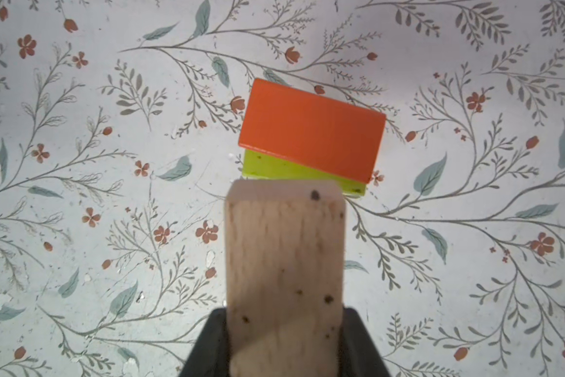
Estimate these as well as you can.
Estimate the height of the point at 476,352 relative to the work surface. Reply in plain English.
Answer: It's 0.0 inches up.
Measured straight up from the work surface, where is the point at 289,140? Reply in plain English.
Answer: Its height is 4.1 inches.
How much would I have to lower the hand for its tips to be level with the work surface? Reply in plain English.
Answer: The drop is 5.9 inches.
